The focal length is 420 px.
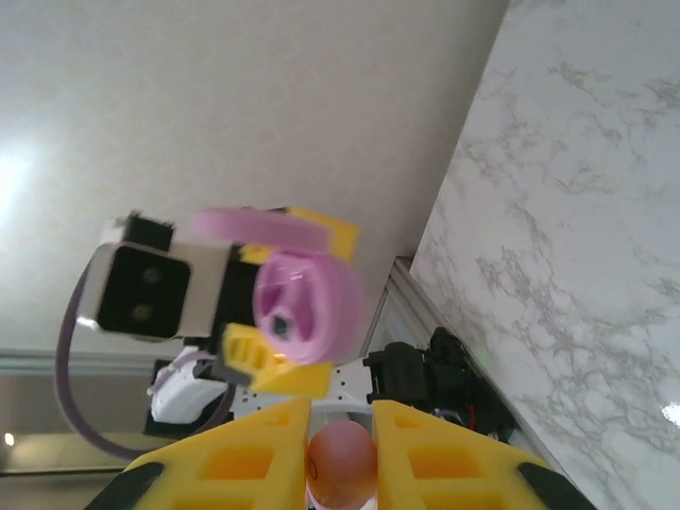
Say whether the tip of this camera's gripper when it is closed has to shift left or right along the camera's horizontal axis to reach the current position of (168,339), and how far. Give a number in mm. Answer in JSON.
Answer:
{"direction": "left", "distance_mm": 87}

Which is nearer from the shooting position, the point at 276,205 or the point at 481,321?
the point at 481,321

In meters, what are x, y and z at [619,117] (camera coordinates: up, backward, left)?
(0.140, -0.418, -0.283)

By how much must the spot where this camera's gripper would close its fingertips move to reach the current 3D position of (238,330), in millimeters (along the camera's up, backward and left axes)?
(0, -101, 49)

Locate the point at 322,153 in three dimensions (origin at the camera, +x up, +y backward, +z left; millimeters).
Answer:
(170, -698, 32)

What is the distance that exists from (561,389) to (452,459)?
0.444 m

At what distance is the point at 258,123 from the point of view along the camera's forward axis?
0.649 m

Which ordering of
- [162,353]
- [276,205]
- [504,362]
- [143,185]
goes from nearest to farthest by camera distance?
[504,362]
[143,185]
[276,205]
[162,353]

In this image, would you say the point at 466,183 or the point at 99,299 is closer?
the point at 99,299

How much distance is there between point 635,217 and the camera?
390 millimetres

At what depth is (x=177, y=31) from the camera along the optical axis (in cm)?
56.5

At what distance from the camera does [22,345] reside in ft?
2.333

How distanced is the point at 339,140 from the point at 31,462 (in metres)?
2.568

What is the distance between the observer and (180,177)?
2.142ft

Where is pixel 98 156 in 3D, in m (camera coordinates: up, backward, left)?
(0.145, -0.607, 0.359)

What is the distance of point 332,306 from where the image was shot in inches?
5.19

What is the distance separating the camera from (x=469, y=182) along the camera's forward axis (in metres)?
0.643

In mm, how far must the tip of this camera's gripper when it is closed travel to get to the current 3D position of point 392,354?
456

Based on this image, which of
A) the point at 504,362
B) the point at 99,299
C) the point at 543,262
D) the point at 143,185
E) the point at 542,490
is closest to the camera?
the point at 542,490

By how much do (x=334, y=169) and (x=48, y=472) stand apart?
2.517m

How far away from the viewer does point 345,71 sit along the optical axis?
0.650 meters

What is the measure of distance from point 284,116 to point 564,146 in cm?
40.2

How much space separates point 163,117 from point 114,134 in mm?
74

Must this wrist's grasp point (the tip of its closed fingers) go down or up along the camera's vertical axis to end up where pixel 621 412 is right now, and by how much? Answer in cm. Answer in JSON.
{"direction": "down", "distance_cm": 11.0}

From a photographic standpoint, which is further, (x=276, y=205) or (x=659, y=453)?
(x=276, y=205)

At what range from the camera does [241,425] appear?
0.249ft

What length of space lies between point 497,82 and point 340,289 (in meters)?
0.588
